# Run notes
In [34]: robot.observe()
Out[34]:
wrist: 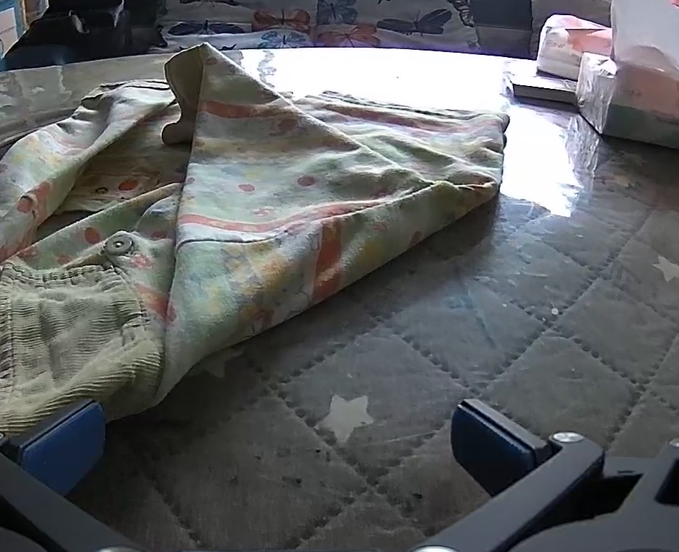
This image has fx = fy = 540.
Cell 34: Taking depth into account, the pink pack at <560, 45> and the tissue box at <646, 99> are 20 centimeters apart.
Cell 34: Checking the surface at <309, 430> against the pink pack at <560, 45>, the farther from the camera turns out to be the pink pack at <560, 45>.
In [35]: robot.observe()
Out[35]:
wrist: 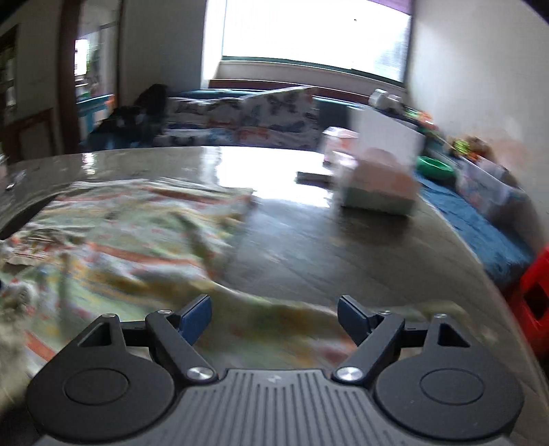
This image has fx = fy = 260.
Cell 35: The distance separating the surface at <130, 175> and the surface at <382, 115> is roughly 42 centimeters.
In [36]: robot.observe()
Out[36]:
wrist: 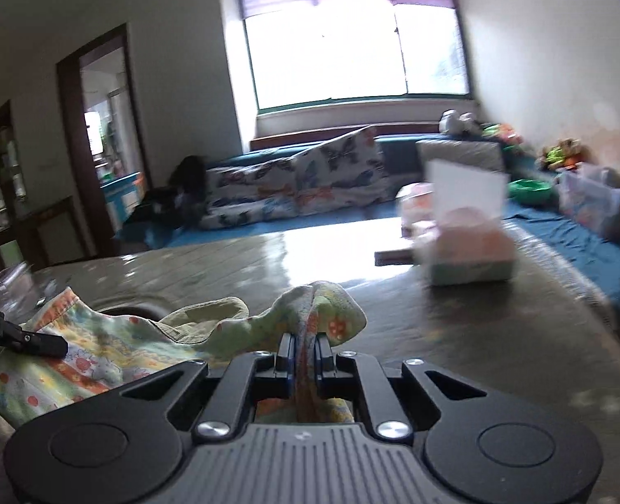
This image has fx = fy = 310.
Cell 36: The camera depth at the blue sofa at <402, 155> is 188 centimeters.
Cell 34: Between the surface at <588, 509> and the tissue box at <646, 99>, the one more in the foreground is the surface at <588, 509>.
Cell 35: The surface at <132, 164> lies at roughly 42 centimeters from the camera.
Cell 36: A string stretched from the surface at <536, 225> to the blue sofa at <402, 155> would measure 100 centimeters.
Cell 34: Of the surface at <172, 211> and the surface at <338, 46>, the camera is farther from the surface at <338, 46>.
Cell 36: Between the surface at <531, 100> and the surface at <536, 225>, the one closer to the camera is the surface at <536, 225>.
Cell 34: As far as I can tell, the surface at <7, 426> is 12 centimeters from the camera.
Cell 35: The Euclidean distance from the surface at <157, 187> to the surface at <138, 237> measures 12 centimeters.
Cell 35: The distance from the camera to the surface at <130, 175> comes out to 38 centimeters.
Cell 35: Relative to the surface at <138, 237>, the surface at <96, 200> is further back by 7 centimeters.
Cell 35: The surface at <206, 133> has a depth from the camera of 159 centimeters.
